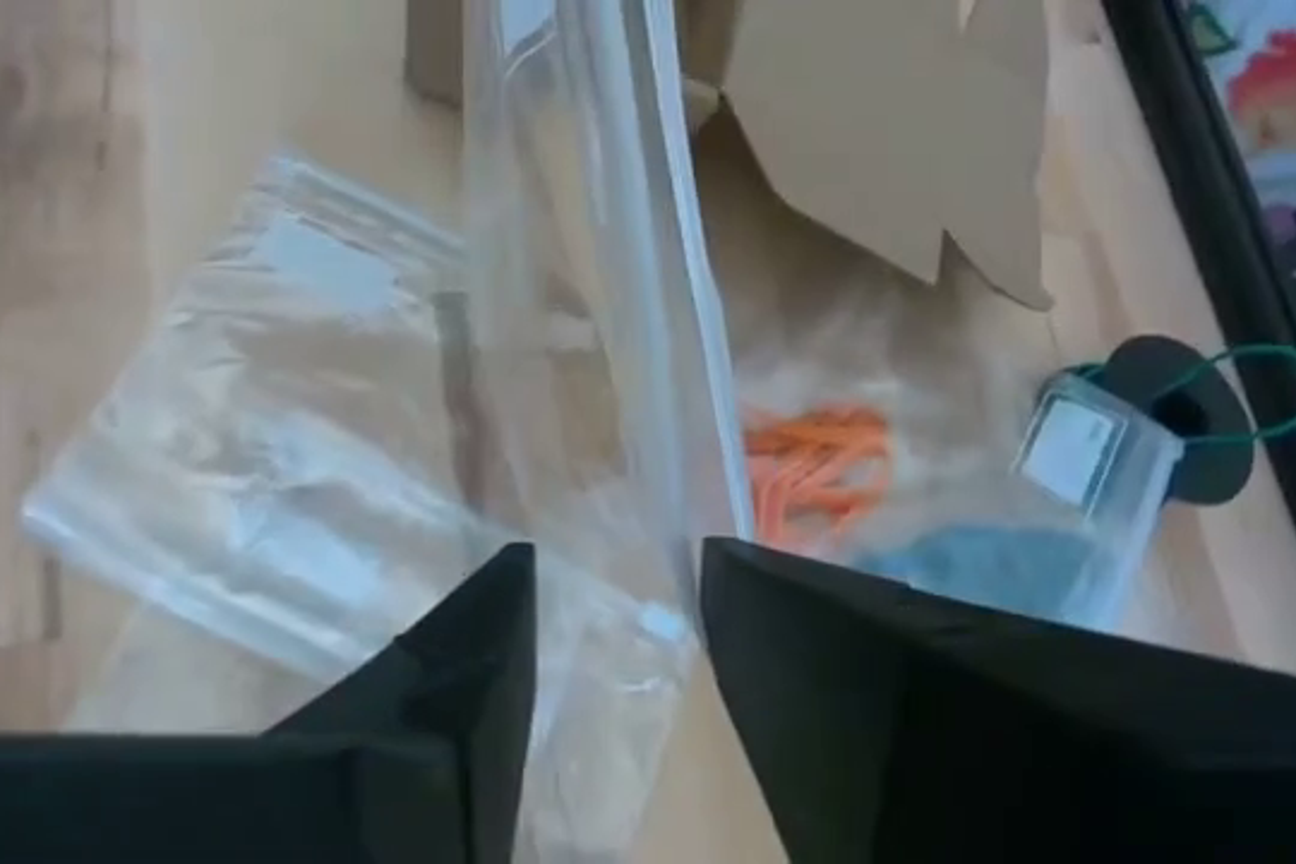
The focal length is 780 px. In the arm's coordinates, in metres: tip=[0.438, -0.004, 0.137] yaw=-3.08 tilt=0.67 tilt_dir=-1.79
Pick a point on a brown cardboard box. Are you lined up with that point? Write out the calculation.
Brown cardboard box: pixel (882, 92)
Spot straight below the gripper: (486, 617)
Gap right in the picture ≈ 0.136 m
Gap up in the picture ≈ 0.186 m
Picture right, in the arm's axes = (cos(yaw), sin(yaw)) = (cos(-3.08), sin(-3.08)) = (-0.998, -0.062)
Picture up, in the arm's axes = (-sin(yaw), cos(yaw)) = (0.062, -0.998)
Move = gap right × picture right + gap up × picture up = 0.136 × (-0.998, -0.062) + 0.186 × (0.062, -0.998) = (-0.124, -0.194) m
Target = tip + move = (0.438, -0.004) + (-0.124, -0.194) = (0.314, -0.198) m
Distance to move = √((-0.124)² + (-0.194)²) = 0.230 m
Lined up (within 0.02 m)? 0.230 ≥ 0.02, so no
